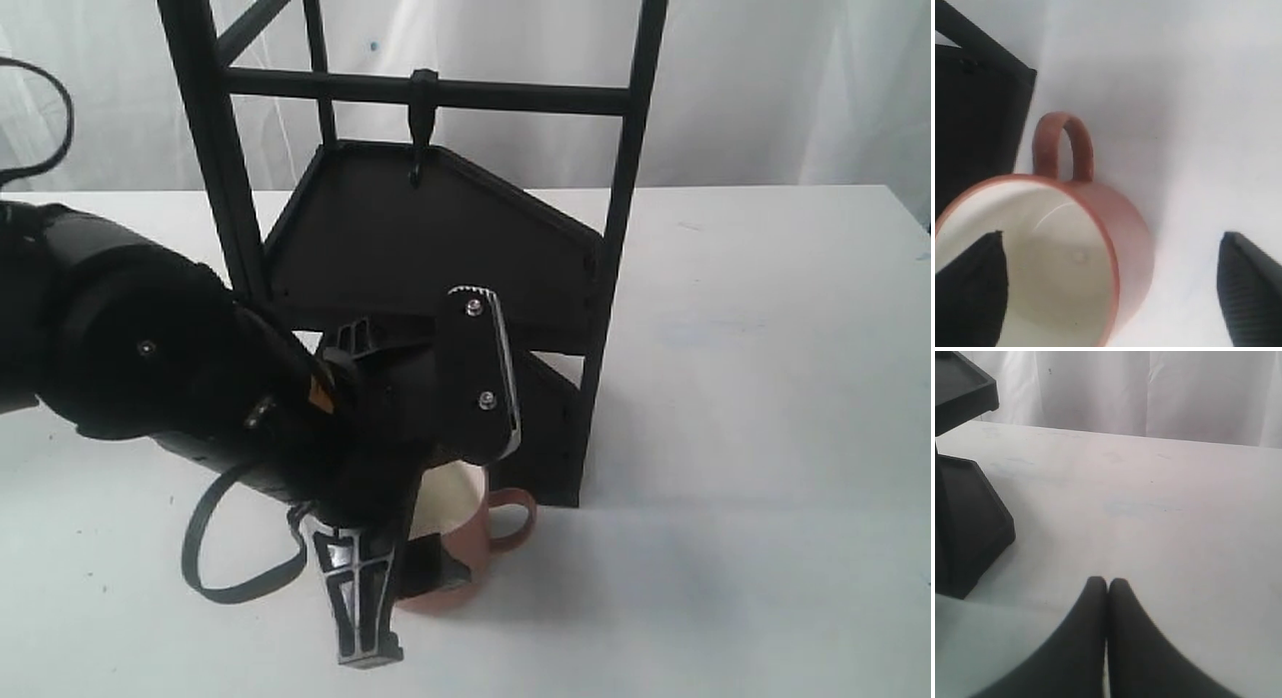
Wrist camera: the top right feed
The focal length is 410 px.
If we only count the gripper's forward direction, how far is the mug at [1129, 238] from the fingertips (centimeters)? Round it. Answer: About 6 centimeters.
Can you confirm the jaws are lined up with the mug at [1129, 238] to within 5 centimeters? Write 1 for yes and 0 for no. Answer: 1
